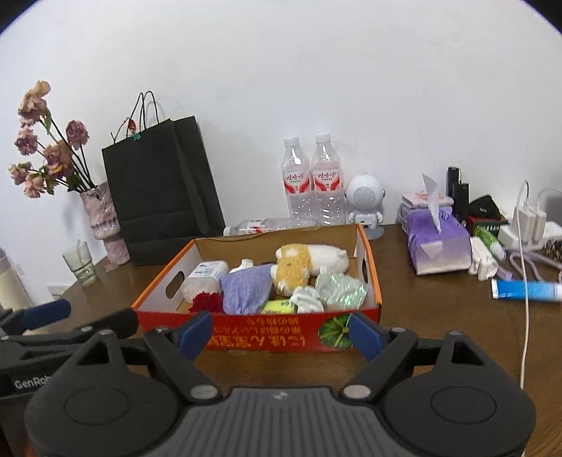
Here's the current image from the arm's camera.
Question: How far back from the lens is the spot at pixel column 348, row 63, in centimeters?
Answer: 43.3 centimeters

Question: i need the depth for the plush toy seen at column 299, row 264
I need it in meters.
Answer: 0.399 meters

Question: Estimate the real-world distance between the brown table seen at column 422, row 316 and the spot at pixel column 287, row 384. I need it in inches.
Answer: 7.8 inches

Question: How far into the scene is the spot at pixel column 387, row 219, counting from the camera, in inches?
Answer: 23.1 inches

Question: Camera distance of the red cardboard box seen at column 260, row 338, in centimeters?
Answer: 29.8 centimeters

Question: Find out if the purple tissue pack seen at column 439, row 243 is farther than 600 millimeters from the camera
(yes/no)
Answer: no

